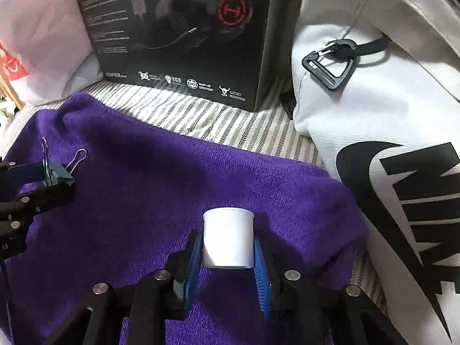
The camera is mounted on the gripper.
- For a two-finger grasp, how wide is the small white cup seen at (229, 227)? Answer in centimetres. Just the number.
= 2.6
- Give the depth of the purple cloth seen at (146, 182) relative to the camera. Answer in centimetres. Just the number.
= 14.3
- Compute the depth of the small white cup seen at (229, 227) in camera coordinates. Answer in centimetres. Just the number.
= 10.3
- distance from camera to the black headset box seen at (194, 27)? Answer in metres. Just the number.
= 0.126
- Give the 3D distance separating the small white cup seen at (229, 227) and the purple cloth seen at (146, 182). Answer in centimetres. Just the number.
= 7.6
